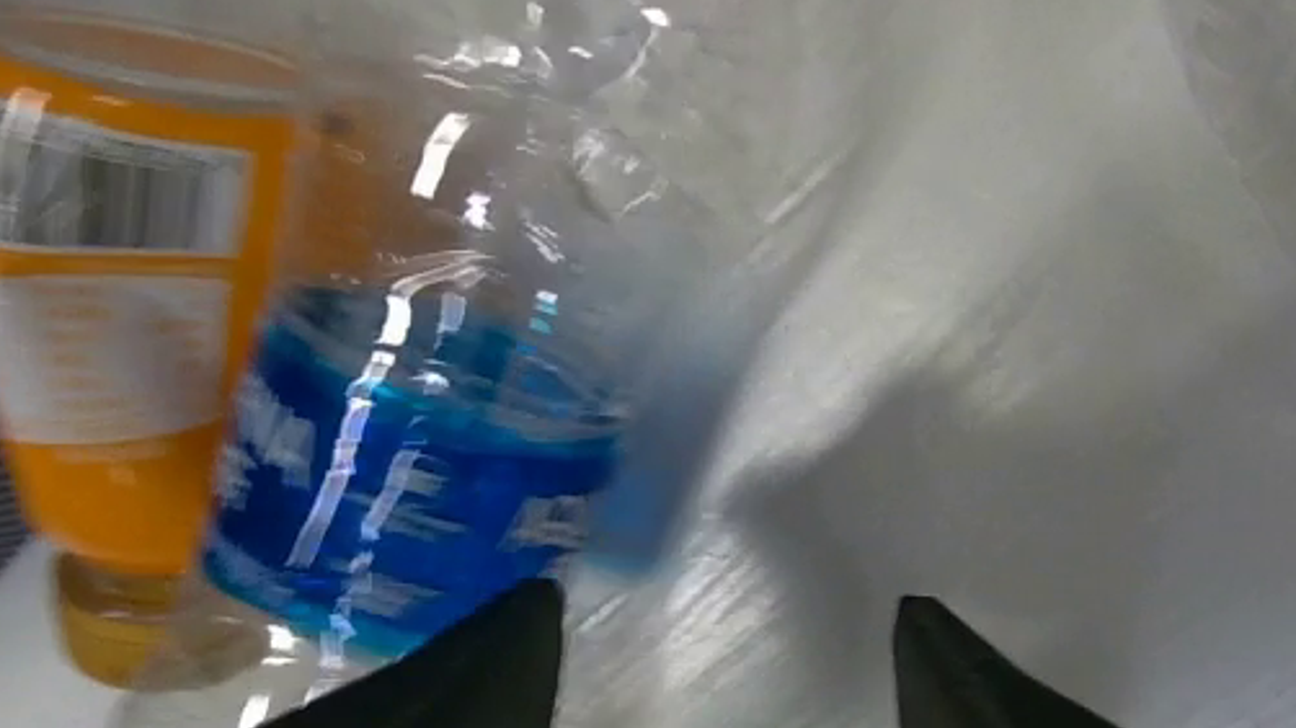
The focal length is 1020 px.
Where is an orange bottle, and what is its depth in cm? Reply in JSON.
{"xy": [112, 148], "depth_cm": 13.5}
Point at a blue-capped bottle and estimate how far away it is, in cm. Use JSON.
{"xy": [553, 169], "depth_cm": 18.4}
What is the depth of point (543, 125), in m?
0.183
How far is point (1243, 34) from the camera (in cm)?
14.6
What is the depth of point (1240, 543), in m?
0.156
